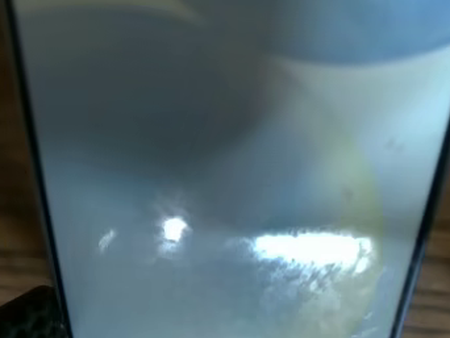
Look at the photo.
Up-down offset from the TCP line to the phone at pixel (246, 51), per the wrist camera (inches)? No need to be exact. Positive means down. -2
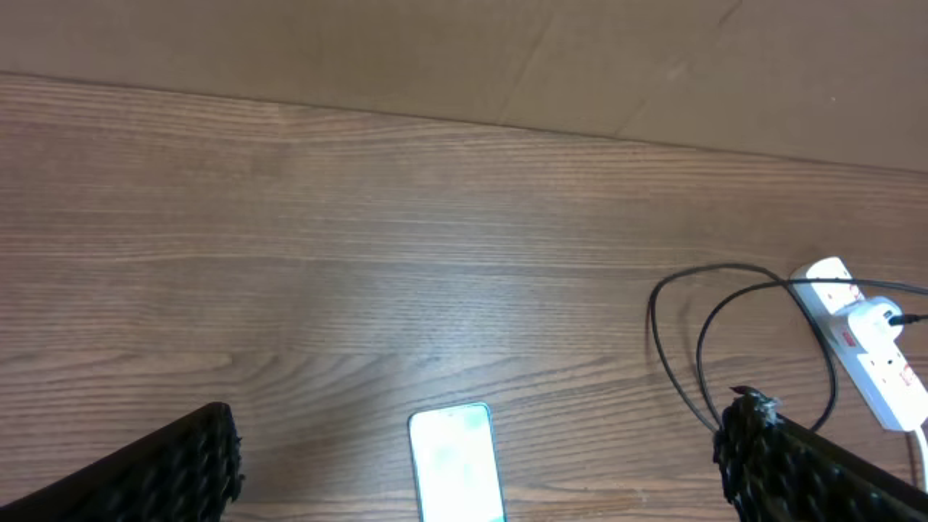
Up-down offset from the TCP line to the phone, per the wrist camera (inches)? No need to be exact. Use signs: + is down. +12
